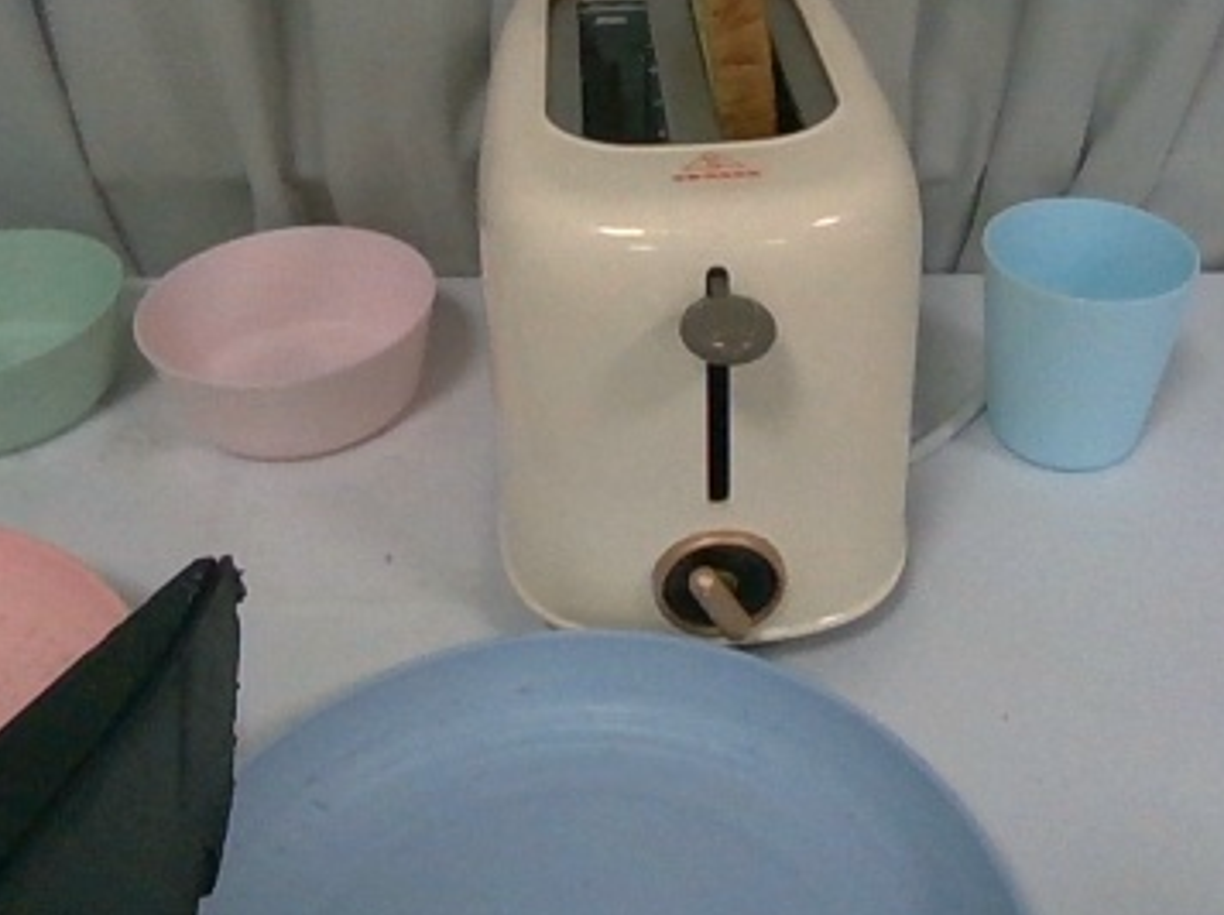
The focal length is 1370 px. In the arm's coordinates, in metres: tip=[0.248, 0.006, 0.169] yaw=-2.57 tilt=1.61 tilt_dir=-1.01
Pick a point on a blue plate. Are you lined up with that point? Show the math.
Blue plate: pixel (601, 865)
Spot straight below the gripper: below the picture
Error right in the picture ≈ -0.023 m
Error up in the picture ≈ 0.169 m
Picture right, in the arm's axes = (cos(yaw), sin(yaw)) = (cos(-2.57), sin(-2.57)) = (-0.841, -0.541)
Picture up, in the arm's axes = (-sin(yaw), cos(yaw)) = (0.541, -0.841)
Move = error right × picture right + error up × picture up = -0.023 × (-0.841, -0.541) + 0.169 × (0.541, -0.841) = (0.111, -0.130) m
New position = tip + move = (0.248, 0.006) + (0.111, -0.130) = (0.359, -0.124) m
Length of the move = √(0.111² + (-0.130)²) = 0.171 m
Lined up (within 0.02 m)? 0.171 ≥ 0.02, so no
